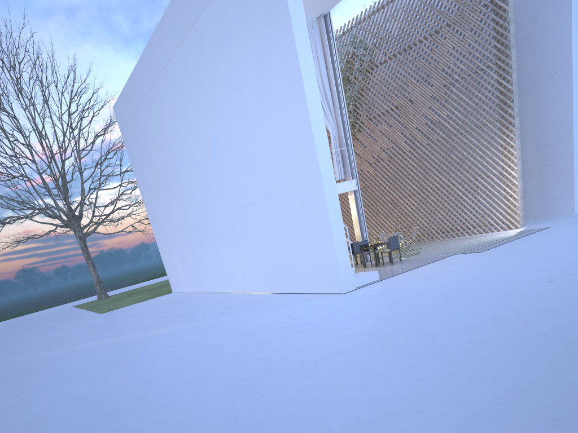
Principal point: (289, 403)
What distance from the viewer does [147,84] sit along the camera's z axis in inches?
342

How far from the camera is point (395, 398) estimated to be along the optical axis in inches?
101

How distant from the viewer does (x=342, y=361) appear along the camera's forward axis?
340 centimetres

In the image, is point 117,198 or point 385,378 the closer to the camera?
point 385,378

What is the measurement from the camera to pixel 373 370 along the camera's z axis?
305 centimetres

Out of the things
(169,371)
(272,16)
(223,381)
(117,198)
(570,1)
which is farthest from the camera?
(117,198)

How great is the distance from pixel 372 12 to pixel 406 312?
24.2 feet

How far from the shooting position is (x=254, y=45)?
5.60m

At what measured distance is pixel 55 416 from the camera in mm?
3849

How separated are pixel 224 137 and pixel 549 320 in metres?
5.87

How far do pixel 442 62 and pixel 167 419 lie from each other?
8.06 m

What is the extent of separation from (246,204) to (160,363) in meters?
3.69

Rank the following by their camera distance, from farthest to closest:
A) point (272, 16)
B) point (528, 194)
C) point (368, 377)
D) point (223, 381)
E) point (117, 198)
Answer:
point (117, 198) > point (528, 194) > point (272, 16) > point (223, 381) > point (368, 377)

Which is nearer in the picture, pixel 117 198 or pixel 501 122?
pixel 501 122

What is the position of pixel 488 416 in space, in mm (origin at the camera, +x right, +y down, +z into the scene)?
(909, 63, 2115)

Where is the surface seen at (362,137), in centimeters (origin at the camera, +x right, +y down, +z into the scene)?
(149, -543, 948)

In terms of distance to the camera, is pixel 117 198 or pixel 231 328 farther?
pixel 117 198

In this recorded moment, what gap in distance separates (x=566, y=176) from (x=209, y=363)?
7.29 meters

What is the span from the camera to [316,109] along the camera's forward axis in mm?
5276

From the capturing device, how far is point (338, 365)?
3.32 m

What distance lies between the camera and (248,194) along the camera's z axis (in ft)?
23.2

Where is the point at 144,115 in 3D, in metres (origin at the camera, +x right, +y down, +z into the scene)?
(-2.92, -5.82, 9.38)

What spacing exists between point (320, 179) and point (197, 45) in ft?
10.6
